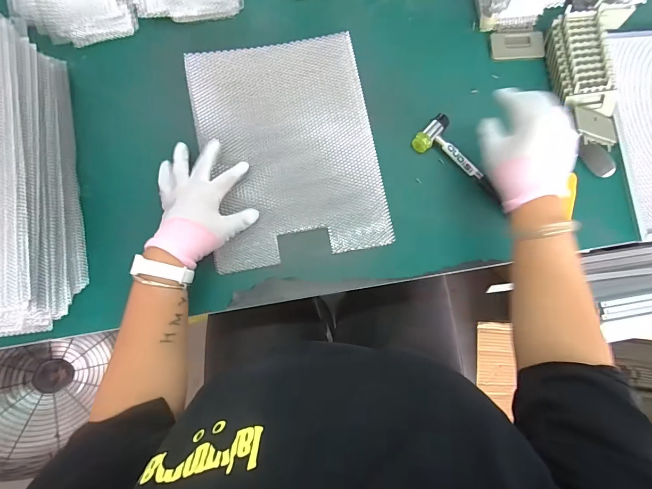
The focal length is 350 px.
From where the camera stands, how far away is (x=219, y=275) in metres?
0.489

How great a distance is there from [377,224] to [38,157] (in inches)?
16.73

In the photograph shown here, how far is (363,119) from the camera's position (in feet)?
1.727

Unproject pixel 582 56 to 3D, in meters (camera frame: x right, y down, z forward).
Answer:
(0.385, -0.280, 0.512)

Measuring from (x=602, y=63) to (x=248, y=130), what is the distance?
53.7 centimetres

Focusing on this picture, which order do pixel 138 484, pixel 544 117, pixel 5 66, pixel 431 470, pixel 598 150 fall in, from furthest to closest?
pixel 598 150
pixel 5 66
pixel 544 117
pixel 138 484
pixel 431 470

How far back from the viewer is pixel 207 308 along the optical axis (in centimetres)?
48.1

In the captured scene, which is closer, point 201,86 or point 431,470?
point 431,470

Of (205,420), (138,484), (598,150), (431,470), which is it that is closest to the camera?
(431,470)

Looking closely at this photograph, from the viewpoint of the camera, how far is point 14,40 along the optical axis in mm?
430

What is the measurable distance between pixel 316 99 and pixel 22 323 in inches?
18.19

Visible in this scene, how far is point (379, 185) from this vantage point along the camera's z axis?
1.667 feet

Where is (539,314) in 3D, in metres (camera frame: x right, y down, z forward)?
(0.248, 0.081, 0.391)

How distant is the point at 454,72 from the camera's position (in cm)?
55.2

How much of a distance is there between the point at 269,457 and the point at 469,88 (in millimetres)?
564

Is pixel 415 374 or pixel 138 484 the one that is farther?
pixel 415 374

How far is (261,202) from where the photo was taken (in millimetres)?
505

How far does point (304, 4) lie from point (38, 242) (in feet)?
1.656

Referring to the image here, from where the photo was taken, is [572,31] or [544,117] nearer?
[544,117]

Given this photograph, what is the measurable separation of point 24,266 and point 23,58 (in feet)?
0.809

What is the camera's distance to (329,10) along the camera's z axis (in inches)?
22.53

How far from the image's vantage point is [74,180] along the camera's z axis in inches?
19.74

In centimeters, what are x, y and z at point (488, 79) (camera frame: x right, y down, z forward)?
(25.7, -25.9, 54.3)
